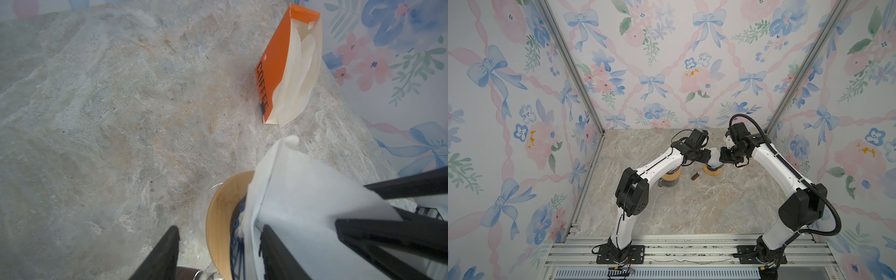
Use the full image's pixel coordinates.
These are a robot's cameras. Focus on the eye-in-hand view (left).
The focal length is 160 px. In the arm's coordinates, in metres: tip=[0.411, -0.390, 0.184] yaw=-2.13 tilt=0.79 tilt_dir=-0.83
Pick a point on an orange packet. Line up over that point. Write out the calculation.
Orange packet: at (271, 73)
Going straight down, the gripper lands at: (204, 221)
Offset right in the picture ≈ 0.127 m
Offset up in the picture ≈ 0.215 m
Picture right, in the arm's axes = (cos(yaw), sin(yaw)) = (cos(-2.13), sin(-2.13)) = (-0.531, -0.848)
Picture up, in the arm's axes = (-sin(yaw), cos(yaw)) = (0.848, -0.531)
Move = offset right · picture right + offset up · picture up = 0.127 · (-0.531, -0.848) + 0.215 · (0.848, -0.531) = (0.115, -0.222) m
Goal = tip + move = (0.411, -0.390) + (0.115, -0.222) = (0.526, -0.612) m
Length of the move = √(0.115² + (-0.222)²) = 0.250 m
Lined up already (within 0.02 m)? 0.250 ≥ 0.02, so no
